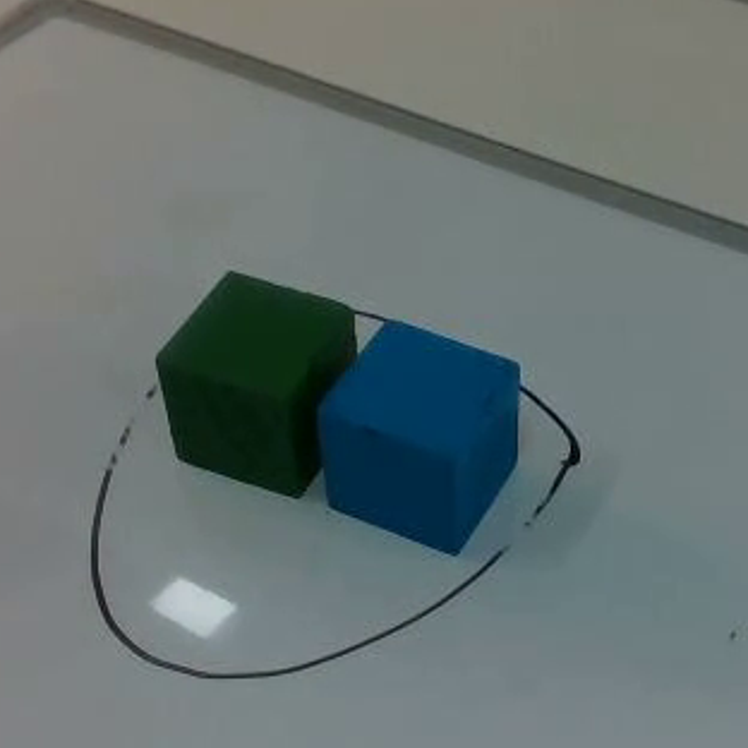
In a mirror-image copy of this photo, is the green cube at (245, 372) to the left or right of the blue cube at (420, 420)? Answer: right
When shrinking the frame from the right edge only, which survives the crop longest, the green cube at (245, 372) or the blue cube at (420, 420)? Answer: the green cube
